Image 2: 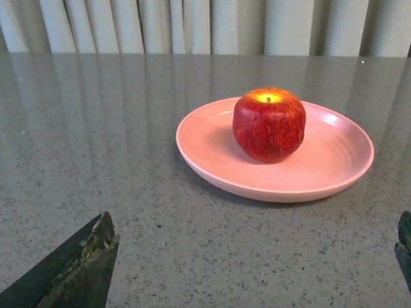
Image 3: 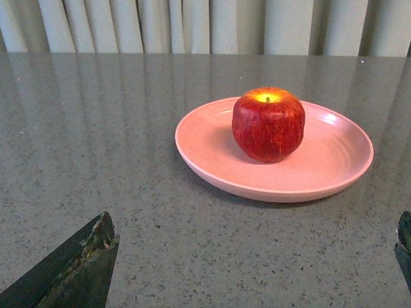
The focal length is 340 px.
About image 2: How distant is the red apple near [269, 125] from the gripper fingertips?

20.9 cm

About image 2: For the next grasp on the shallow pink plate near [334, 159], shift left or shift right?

right

